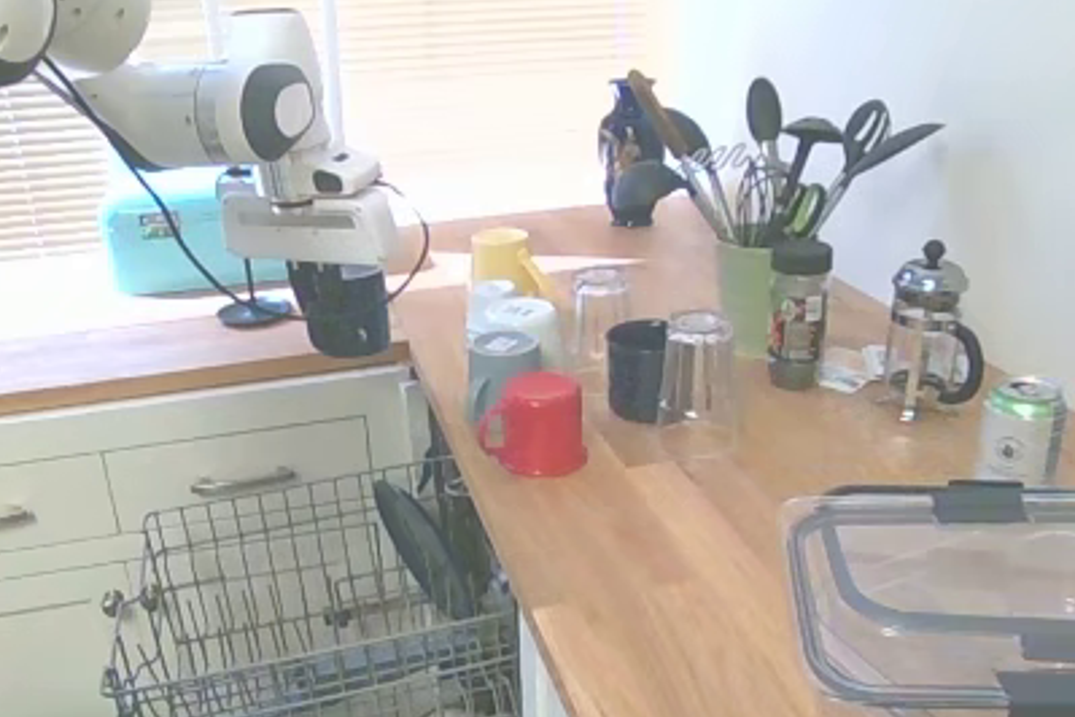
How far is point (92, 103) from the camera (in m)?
0.90
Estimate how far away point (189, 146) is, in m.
0.95
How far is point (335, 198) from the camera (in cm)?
104.9
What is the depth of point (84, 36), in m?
0.73
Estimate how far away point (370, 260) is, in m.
1.08
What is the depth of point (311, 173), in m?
1.04
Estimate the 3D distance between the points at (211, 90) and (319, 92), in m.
0.14
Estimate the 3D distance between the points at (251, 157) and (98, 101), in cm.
13.6
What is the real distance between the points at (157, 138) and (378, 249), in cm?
23.5
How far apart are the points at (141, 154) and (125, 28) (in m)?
0.24
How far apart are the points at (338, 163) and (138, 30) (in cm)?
31.1
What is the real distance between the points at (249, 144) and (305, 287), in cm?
23.0
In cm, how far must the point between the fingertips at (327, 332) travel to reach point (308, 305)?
4.0
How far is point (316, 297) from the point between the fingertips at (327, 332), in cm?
4.9
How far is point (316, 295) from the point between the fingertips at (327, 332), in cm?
5.3
